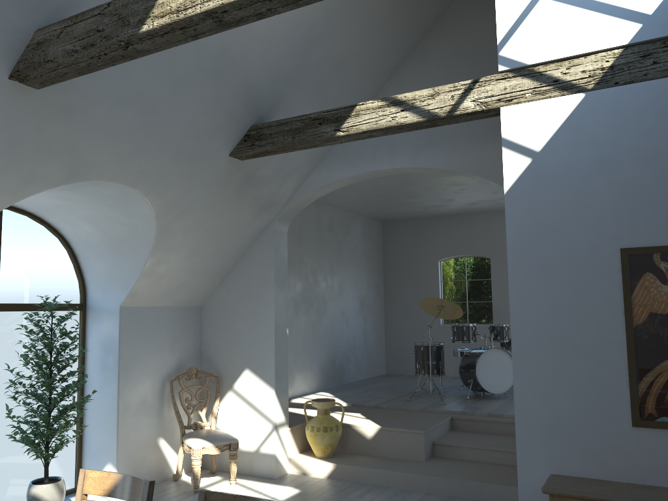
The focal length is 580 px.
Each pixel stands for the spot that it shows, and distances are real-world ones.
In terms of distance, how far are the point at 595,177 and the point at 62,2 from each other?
129 inches

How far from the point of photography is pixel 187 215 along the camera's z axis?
17.4 feet

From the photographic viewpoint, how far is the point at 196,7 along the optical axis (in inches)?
104

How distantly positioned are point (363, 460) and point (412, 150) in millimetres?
3259

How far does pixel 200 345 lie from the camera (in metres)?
6.63

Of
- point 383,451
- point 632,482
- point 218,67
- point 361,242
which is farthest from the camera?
point 361,242

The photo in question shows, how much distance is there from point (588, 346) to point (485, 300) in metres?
6.94

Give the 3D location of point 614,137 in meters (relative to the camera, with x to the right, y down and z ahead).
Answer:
(1.72, -0.69, 3.55)

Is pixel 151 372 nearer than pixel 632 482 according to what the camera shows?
No

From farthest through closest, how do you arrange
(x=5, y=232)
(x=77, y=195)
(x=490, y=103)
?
1. (x=5, y=232)
2. (x=77, y=195)
3. (x=490, y=103)

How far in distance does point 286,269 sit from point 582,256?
3.54m

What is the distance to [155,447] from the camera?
5.95 metres

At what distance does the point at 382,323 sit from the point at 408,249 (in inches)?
58.7

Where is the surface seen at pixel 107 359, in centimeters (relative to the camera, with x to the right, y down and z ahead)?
(-223, 107, 570)

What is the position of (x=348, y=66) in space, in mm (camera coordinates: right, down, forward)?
(132, -1654, 5211)

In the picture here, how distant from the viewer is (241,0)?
2.53 meters

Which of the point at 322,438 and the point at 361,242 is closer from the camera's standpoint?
the point at 322,438

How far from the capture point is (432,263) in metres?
10.8

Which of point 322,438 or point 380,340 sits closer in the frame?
point 322,438

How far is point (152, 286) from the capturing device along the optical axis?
578 cm

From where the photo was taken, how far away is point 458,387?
9.06 m

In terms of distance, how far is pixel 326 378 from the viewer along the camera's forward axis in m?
9.08

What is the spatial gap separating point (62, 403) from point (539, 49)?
206 inches
